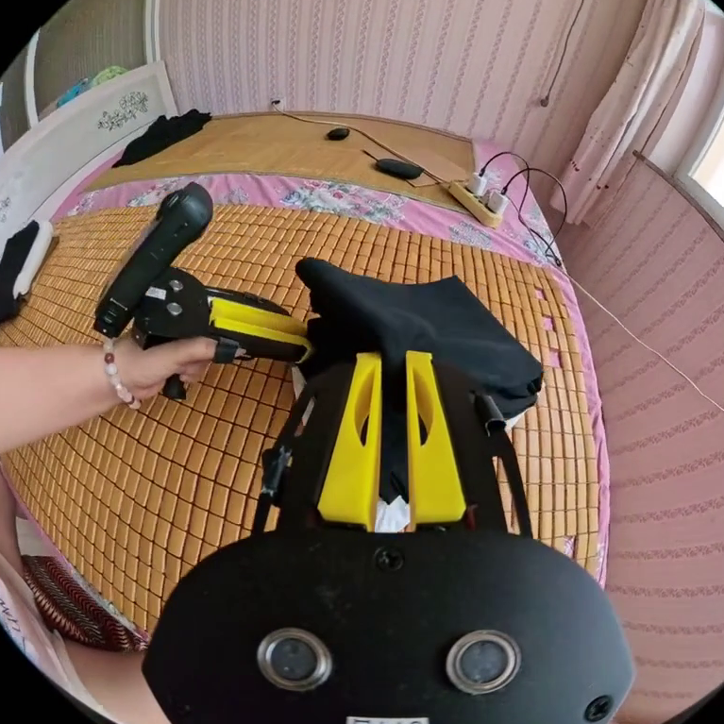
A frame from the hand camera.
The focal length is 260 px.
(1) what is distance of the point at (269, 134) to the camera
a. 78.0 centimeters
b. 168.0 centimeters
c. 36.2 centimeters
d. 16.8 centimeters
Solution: a.
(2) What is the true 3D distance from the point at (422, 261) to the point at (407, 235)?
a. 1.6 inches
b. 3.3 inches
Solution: b.
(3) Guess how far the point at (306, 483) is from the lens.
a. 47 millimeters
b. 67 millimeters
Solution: b.
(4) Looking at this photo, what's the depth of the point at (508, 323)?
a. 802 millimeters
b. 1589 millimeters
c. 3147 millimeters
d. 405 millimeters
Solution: d.
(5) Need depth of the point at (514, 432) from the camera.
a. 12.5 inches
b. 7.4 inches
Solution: a.
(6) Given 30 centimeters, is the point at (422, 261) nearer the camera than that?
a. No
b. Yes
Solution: a.
